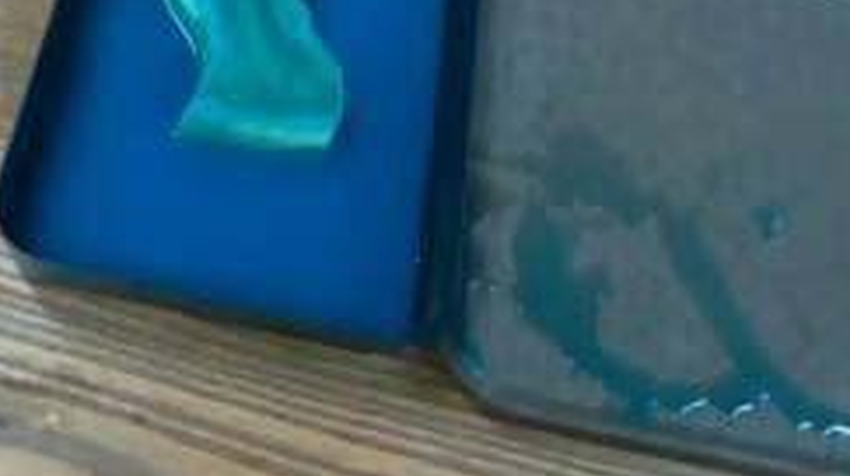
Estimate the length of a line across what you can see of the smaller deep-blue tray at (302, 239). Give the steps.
Actual span ≈ 19.1 cm
Edge pixels: (58, 5), (471, 96)
Span in pixels = √((471 - 58)² + (96 - 5)²) = 423 px
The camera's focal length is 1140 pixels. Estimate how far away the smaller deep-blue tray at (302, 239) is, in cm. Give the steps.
Distance from the camera = focal length × actual span / span in pixels = 1140 × 19.1 / 423 = 51.5 cm
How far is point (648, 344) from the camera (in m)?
0.51
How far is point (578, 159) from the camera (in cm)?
54.7
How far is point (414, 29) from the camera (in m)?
0.55
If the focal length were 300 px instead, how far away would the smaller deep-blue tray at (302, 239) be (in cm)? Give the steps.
Distance from the camera = focal length × actual span / span in pixels = 300 × 19.1 / 423 = 13.5 cm
